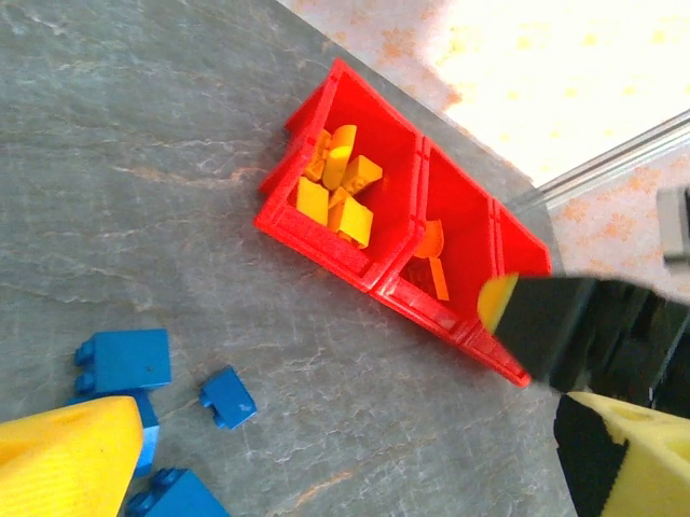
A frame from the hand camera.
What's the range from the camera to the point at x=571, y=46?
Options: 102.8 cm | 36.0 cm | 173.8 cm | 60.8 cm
60.8 cm
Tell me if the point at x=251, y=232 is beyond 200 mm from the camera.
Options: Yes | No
Yes
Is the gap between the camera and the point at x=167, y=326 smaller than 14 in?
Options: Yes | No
Yes
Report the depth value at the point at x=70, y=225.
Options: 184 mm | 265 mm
265 mm
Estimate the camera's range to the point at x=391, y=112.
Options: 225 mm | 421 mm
421 mm
